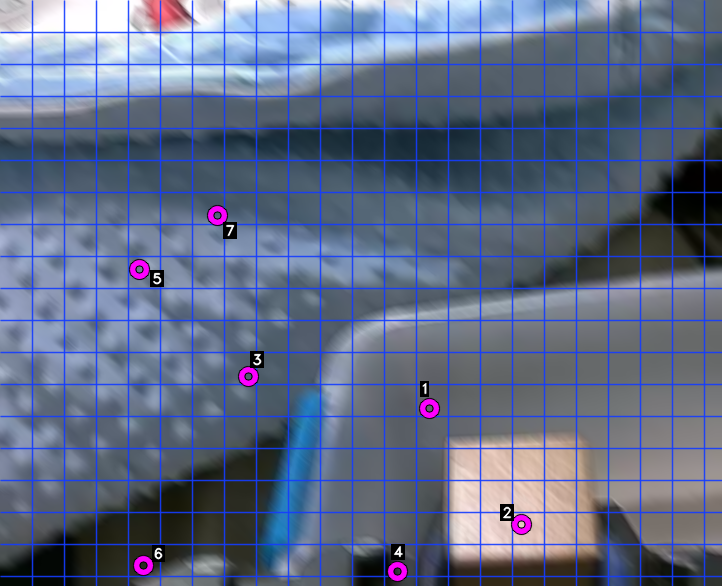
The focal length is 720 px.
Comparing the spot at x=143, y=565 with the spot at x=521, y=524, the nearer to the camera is the spot at x=521, y=524.
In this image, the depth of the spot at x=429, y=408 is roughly 13.5 in.
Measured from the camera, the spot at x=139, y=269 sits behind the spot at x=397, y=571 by 9.3 in.
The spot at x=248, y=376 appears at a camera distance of 13.7 in.
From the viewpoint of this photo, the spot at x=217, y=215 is 14.0 in away.
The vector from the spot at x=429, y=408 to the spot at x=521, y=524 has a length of 8.6 in.
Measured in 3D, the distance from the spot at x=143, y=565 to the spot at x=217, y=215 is 7.9 in.
